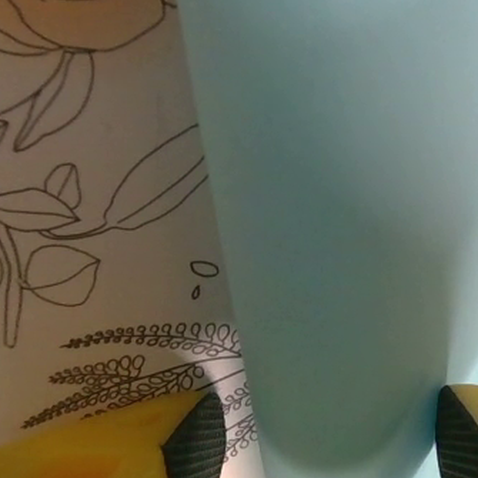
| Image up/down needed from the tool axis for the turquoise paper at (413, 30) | Up. |
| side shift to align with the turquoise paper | 1.2cm to the right. |
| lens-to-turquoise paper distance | 7.8cm. |
